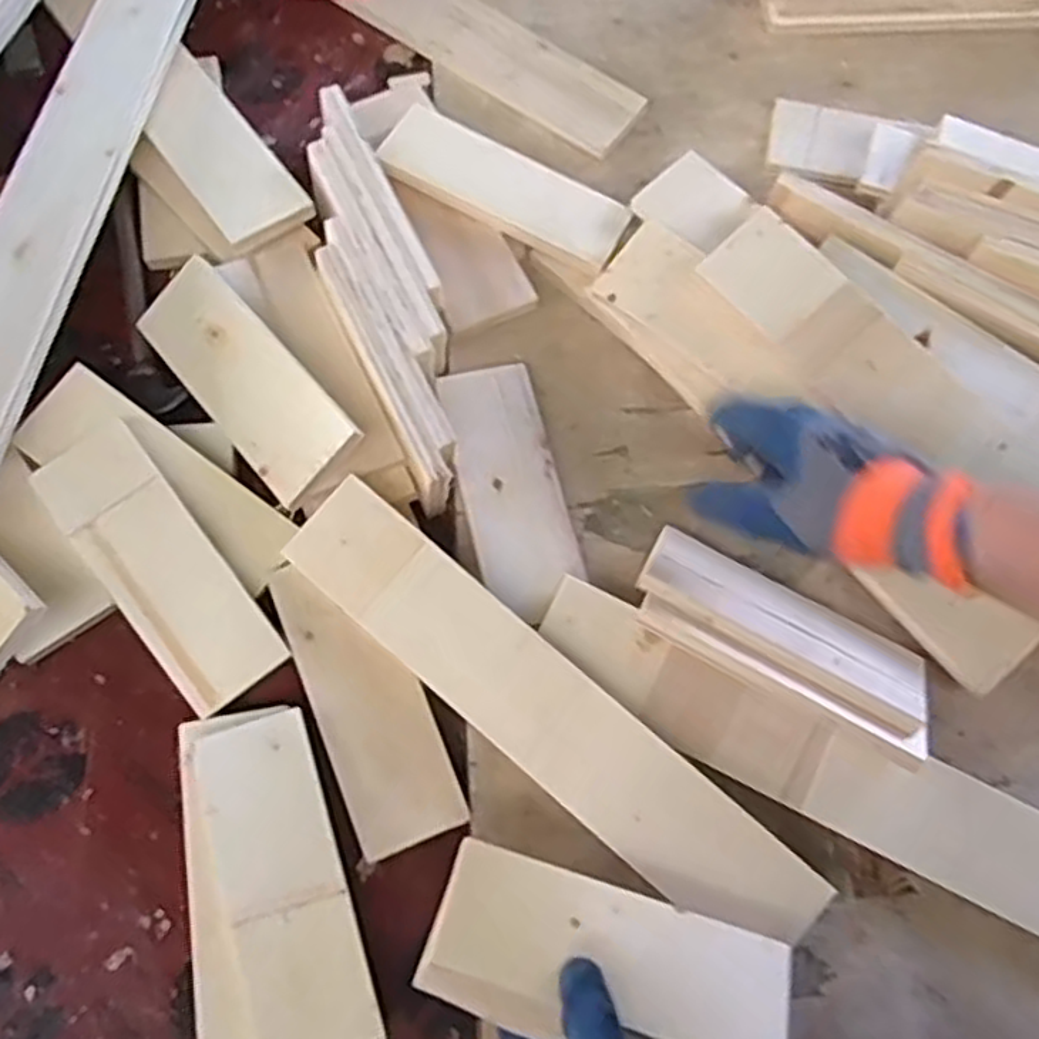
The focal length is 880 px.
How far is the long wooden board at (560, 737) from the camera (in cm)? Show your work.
Edge pixels: (312, 517), (801, 937)
Physical size ~ 41.1 cm
Apparent size = sqrt((801 - 312)**2 + (937 - 517)**2) = 645 px
Depth = focal length * physical size / apparent size = 880 * 41.1 / 645 = 56.1 cm
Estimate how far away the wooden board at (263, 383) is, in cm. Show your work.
Edge pixels: (169, 282), (336, 483)
Physical size ~ 18.2 cm
Apparent size = sqrt((336 - 169)**2 + (483 - 282)**2) = 261 px
Depth = focal length * physical size / apparent size = 880 * 18.2 / 261 = 61.4 cm
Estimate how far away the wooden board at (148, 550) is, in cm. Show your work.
Edge pixels: (99, 426), (277, 668)
Physical size ~ 19.8 cm
Apparent size = sqrt((277 - 99)**2 + (668 - 426)**2) = 300 px
Depth = focal length * physical size / apparent size = 880 * 19.8 / 300 = 58.1 cm
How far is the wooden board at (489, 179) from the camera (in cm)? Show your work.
Edge pixels: (390, 133), (617, 245)
Physical size ~ 19.9 cm
Apparent size = sqrt((617 - 390)**2 + (245 - 133)**2) = 253 px
Depth = focal length * physical size / apparent size = 880 * 19.9 / 253 = 69.2 cm
